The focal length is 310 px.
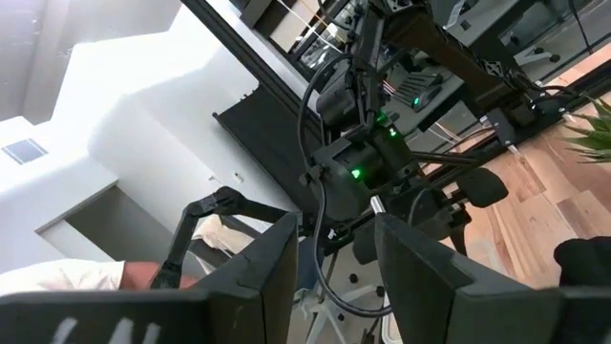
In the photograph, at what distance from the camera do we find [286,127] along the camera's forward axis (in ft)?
10.658

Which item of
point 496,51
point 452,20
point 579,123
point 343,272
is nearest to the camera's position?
point 579,123

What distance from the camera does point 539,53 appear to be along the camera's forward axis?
2785 millimetres

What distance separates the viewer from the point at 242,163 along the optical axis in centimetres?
330.3

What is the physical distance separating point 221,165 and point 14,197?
185.0 centimetres

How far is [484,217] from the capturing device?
56.7 cm

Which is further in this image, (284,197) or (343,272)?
(284,197)

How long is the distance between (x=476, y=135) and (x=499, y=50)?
0.452 meters

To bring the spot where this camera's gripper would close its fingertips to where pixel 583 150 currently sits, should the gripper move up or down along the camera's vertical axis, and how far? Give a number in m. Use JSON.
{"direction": "up", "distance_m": 0.046}

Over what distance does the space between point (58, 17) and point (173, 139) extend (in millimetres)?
1313

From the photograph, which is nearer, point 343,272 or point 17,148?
point 343,272

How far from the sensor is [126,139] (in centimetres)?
315.6

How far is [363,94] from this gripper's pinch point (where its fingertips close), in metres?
0.234

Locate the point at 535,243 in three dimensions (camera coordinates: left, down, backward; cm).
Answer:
(-32.7, 10.3, -44.9)

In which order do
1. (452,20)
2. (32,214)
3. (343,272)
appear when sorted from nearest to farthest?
(452,20) → (343,272) → (32,214)

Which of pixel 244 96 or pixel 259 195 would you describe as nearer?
pixel 259 195

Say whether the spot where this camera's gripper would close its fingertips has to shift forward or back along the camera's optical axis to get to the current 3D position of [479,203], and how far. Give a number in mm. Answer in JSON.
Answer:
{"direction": "forward", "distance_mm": 193}

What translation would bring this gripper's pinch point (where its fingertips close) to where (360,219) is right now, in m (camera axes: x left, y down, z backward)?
(-0.136, 0.122, -0.819)

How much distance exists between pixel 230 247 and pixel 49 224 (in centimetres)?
212.3

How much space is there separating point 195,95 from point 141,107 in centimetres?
56.7

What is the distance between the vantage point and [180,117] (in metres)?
3.177

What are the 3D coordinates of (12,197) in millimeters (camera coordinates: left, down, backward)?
(2712, 227, -2787)

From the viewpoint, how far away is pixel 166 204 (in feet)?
11.184

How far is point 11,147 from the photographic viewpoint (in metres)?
2.960

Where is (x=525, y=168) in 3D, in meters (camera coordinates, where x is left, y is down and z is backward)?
(-0.405, -0.007, -0.582)

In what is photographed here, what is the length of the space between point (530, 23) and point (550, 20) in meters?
0.153

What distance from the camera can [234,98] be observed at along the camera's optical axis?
3.578 m
